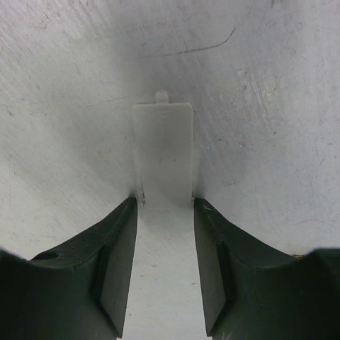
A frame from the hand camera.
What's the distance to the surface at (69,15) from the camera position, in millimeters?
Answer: 89 mm from the camera.
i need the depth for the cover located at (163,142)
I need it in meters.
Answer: 0.123 m.
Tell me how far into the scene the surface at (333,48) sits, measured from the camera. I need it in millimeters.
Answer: Depth: 95 mm.
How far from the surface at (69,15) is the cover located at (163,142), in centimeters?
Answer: Looks like 5.9 cm.
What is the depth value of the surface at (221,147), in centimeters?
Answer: I'd estimate 12.5 cm.
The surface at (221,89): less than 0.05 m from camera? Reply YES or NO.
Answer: NO
